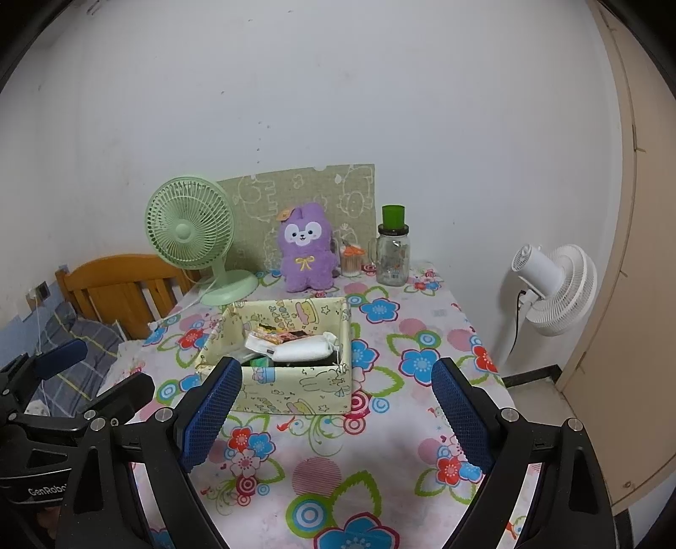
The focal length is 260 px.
**If a spotlight crossed the photo starting at the left edge, would it light the white floor fan after or before lighting the centre?**
after

**If someone pokes the left side of the white floor fan from the camera's perspective, does it slide farther or closer with respect to the purple plush rabbit?**
farther

